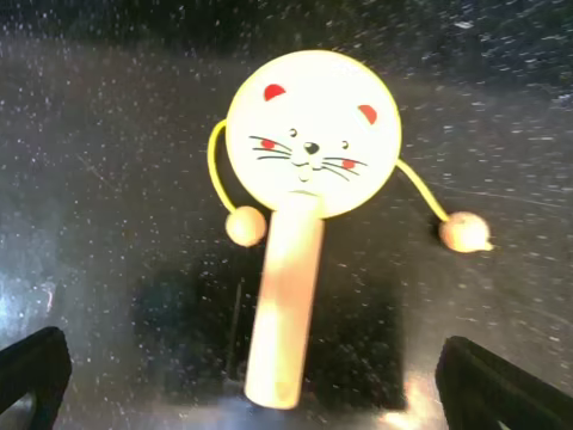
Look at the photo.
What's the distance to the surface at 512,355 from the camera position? 12.4 centimeters
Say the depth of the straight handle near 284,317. 10.2 centimeters
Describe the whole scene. A toy rattle drum with a simple animal face lies on a dark, shiny, speckled surface. It has a straight handle and two beads on yellow cords, one on each side. Two dark gripper fingertips show at the lower corners of the view.
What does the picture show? It shows a pale yellow rattle drum with a whiskered animal face lying on a dark, glossy surface between two black gripper fingers.
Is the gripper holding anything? No, nothing is held.
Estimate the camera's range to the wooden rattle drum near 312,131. 10.5 centimeters
